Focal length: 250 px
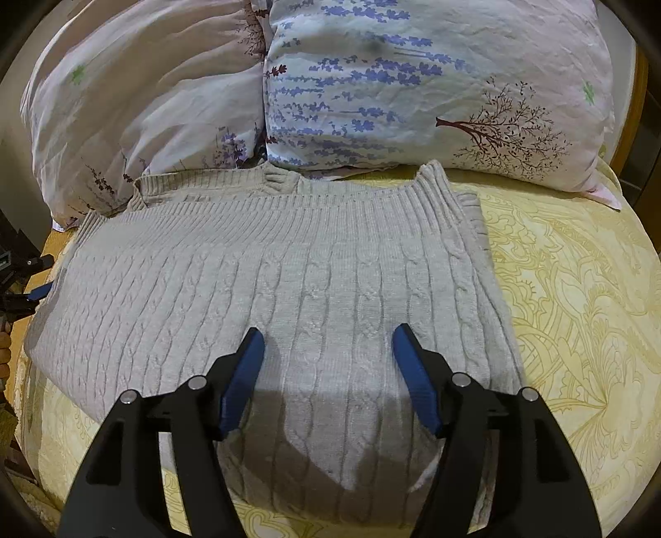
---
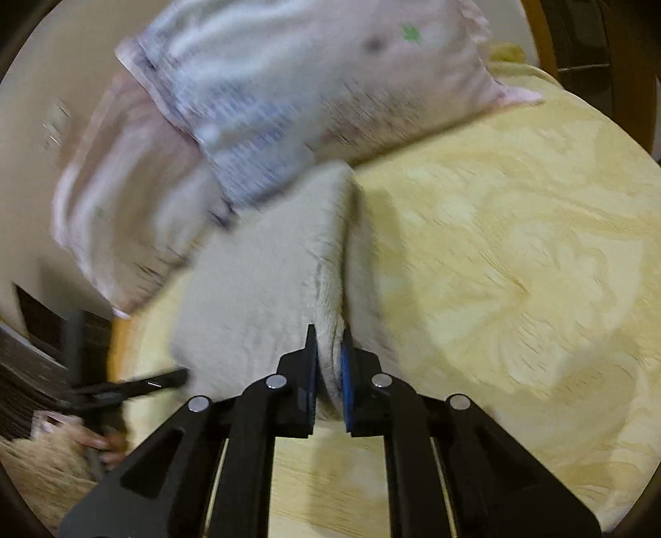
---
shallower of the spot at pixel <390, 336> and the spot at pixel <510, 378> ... The spot at pixel <510, 378>.
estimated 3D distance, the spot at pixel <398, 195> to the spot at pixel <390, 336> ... 143mm.
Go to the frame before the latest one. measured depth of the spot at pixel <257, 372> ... 102mm.
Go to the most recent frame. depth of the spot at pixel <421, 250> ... 198mm.
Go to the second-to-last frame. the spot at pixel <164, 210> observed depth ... 223mm.
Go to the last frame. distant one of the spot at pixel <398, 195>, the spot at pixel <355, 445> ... The spot at pixel <398, 195>.
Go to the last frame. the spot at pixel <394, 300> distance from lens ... 188mm.
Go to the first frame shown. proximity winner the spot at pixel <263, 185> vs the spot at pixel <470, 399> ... The spot at pixel <470, 399>.
